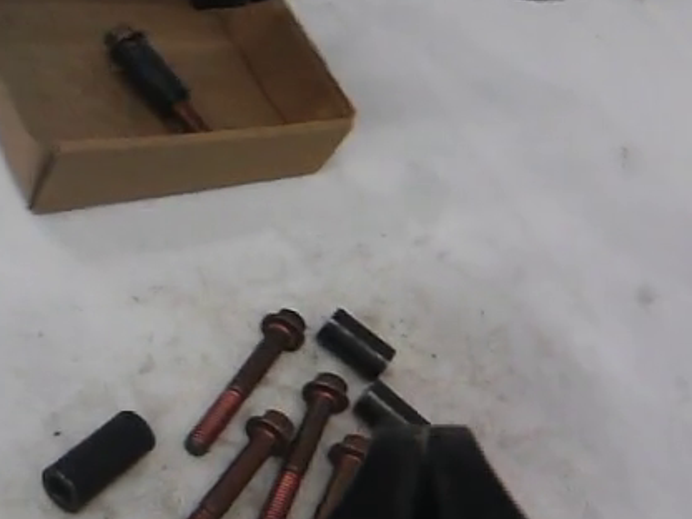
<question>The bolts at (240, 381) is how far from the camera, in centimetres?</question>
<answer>33 centimetres.</answer>
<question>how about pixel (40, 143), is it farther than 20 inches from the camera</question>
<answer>No.</answer>
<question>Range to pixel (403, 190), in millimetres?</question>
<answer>468 millimetres.</answer>
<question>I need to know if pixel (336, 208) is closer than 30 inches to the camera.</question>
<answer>Yes.</answer>
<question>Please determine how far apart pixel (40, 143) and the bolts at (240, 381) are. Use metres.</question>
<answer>0.12 metres.</answer>
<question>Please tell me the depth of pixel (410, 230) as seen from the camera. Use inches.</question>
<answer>18 inches.</answer>
